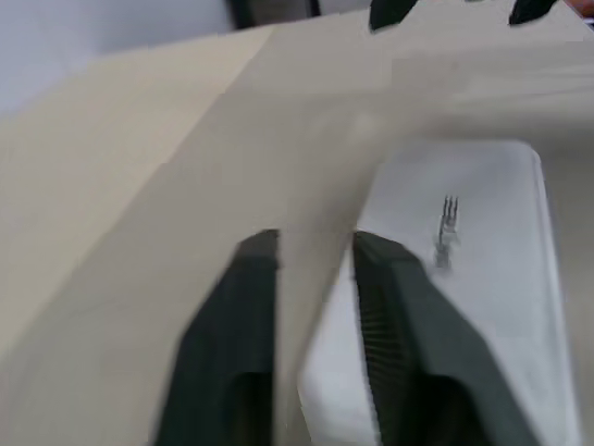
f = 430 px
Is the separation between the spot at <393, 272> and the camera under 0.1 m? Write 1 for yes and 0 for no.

1

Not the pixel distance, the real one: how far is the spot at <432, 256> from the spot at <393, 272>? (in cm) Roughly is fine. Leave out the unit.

12

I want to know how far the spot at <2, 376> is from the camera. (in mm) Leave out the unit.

244

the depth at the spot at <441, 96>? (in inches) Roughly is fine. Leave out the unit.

15

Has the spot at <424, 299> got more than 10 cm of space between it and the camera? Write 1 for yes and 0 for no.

0

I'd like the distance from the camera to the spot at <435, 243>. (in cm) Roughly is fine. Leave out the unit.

19

